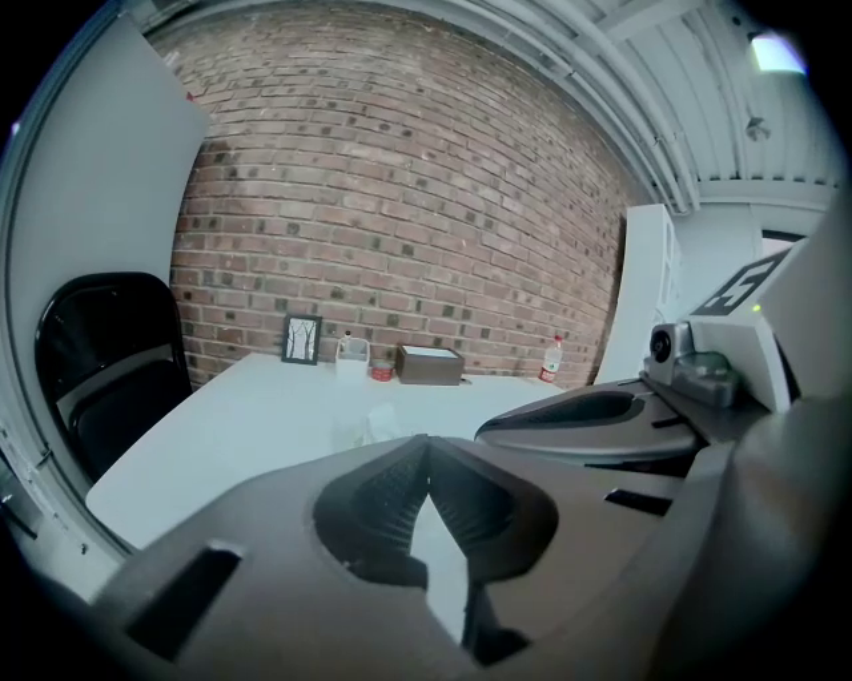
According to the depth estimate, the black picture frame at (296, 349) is 21.8 in from the camera.
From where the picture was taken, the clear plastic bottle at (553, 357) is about 28.6 in away.
